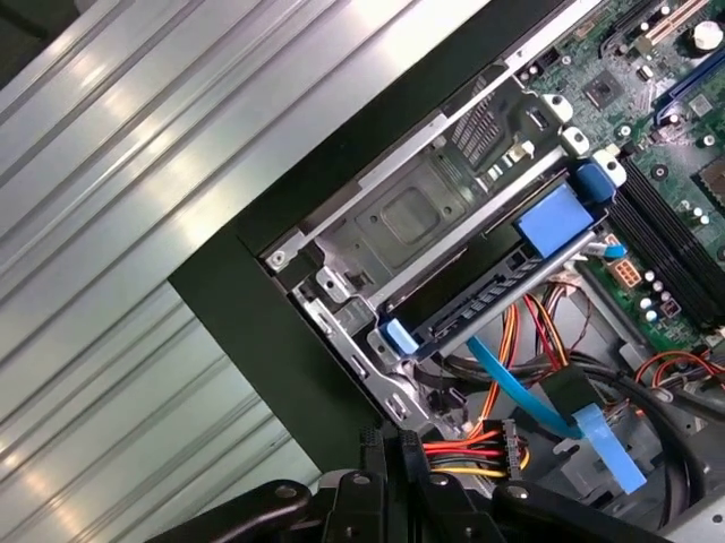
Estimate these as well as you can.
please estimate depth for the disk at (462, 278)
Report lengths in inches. ~7.8 in
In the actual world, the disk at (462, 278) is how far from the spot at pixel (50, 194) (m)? ~0.359 m
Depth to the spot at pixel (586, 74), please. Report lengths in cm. ~32.0 cm
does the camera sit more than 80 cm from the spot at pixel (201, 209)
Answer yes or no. no
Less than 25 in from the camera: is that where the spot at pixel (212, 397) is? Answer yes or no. yes
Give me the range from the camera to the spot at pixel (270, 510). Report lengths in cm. ~9.1 cm
